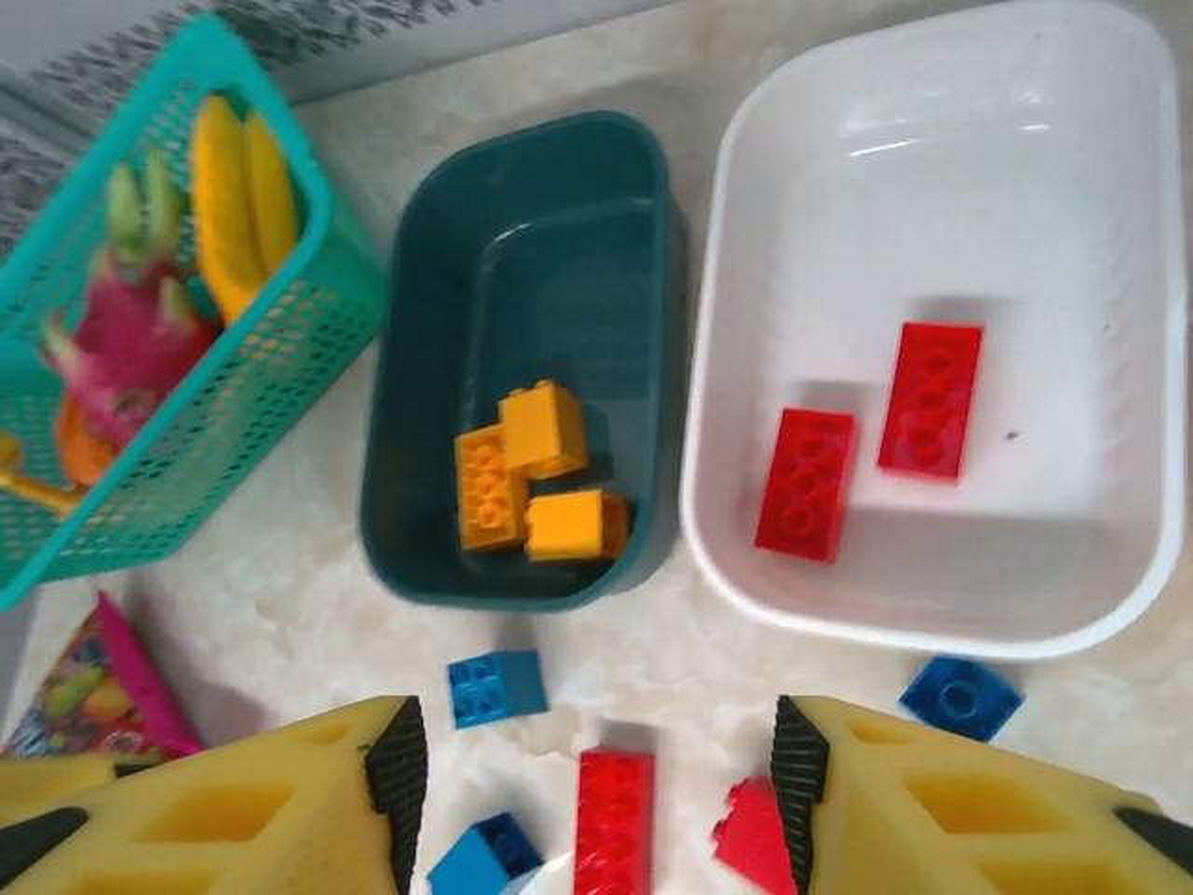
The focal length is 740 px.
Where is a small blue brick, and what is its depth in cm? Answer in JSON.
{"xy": [962, 698], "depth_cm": 27.5}
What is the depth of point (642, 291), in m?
0.400
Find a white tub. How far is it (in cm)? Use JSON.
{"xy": [966, 166], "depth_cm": 33.1}
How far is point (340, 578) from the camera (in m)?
0.462
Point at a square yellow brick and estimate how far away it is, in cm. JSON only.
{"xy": [541, 418], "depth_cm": 37.4}
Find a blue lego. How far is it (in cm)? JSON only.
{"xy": [498, 685], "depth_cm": 34.8}
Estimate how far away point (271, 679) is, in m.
0.471
